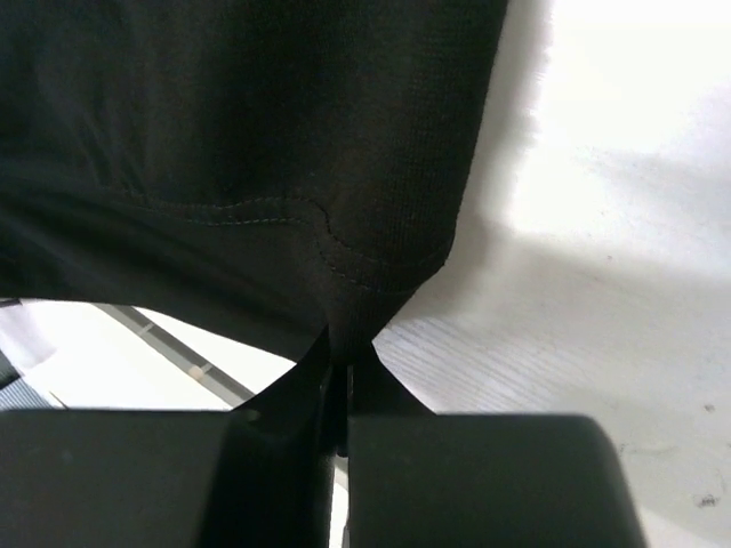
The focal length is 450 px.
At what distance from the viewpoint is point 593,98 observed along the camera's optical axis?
7.9cm

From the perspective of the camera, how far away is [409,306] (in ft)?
0.449

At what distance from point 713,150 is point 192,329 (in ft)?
0.795

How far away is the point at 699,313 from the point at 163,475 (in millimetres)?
100

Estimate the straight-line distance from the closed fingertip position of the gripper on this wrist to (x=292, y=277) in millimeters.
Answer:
27

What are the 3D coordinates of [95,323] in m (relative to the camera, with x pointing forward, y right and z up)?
(0.350, -0.214, -0.034)

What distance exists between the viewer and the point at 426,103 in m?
0.093

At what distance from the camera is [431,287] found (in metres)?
0.127

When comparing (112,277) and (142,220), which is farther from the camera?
(112,277)

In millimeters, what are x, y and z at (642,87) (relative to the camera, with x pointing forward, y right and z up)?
(74, 46, 32)

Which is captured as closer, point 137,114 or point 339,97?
point 339,97

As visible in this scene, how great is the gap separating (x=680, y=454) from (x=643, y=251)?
2.30 inches

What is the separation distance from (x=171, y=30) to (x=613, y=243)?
123 millimetres

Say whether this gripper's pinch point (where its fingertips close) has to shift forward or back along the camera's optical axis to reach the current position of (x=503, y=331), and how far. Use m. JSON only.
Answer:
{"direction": "back", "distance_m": 0.029}

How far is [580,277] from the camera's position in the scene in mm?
99

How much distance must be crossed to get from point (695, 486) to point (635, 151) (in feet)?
0.295

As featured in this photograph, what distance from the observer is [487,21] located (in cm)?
8.1

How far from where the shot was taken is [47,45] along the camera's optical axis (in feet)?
0.528

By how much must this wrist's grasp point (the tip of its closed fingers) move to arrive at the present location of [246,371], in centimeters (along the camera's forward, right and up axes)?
(8.6, -5.7, -3.1)

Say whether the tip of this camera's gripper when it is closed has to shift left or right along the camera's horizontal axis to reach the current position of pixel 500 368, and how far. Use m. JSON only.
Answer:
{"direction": "right", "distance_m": 0.045}

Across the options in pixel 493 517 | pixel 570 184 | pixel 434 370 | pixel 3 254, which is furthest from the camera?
pixel 3 254

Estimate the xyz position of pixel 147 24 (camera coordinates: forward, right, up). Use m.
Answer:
(0.125, -0.062, 0.073)

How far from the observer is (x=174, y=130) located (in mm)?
140

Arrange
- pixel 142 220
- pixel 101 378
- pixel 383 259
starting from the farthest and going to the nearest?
pixel 101 378 > pixel 142 220 > pixel 383 259

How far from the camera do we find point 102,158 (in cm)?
18.1

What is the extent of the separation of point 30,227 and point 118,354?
0.152 meters

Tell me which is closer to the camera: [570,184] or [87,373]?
[570,184]
